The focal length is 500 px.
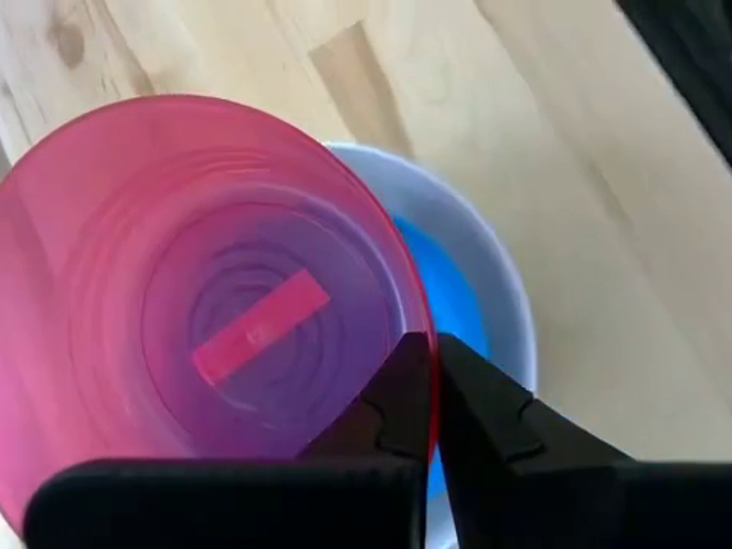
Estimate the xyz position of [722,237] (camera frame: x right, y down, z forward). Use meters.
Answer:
(0.157, -0.016, 0.210)

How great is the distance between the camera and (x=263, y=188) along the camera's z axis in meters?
0.129

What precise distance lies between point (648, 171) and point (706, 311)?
67 mm

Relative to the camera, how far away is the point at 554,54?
9.17 inches

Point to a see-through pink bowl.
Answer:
(182, 290)

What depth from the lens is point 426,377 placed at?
0.270 feet

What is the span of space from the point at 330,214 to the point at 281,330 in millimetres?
37

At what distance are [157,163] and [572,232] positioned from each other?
17.7 cm

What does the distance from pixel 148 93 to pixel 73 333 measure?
7.43 inches

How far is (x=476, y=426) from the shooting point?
0.067 m

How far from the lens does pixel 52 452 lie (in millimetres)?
130

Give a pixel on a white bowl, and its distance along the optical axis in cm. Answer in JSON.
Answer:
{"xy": [511, 298], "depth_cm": 17.6}

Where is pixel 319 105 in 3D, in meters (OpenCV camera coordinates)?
(-0.024, -0.087, 0.256)

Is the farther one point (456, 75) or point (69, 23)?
point (69, 23)

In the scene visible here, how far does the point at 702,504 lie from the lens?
34 millimetres

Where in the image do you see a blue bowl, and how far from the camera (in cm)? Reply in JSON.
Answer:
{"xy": [444, 290], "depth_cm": 18.3}

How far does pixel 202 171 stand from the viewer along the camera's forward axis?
0.127 metres

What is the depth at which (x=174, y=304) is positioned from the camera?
0.143 m

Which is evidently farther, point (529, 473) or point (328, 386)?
point (328, 386)

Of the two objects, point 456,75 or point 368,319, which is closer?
point 368,319
